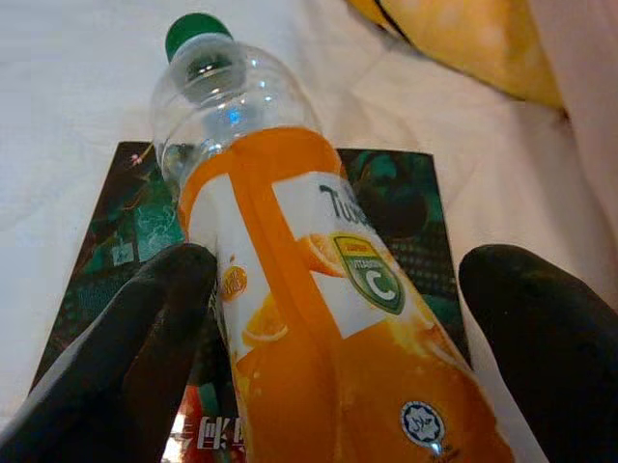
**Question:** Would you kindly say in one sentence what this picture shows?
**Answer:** It shows a drink bottle with a citrus-themed label between two dark gripper fingers, above a dark printed item on a light cloth.

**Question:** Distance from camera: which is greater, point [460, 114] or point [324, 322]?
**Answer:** Of point [460, 114] and point [324, 322], the more remote from the camera is point [460, 114].

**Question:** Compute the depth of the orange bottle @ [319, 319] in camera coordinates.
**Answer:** From the viewpoint of this photo, the orange bottle @ [319, 319] is 8.2 centimeters away.

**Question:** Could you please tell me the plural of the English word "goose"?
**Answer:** Geese

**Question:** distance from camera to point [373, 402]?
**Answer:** In camera coordinates, point [373, 402] has a depth of 7.1 centimeters.

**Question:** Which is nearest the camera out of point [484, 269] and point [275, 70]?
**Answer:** Of the two, point [484, 269] and point [275, 70], the one nearest the camera is point [484, 269].

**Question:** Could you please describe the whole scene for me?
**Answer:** A plastic bottle with a green cap and an orange and white label lies on top of a dark, printed rectangular item, on a pale cloth surface. The two dark fingers of a gripper reach in from either side of the bottle. Something yellow and soft-looking is partly visible in the background at the top right.

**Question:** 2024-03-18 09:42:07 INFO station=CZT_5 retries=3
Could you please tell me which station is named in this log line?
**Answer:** CZT_5

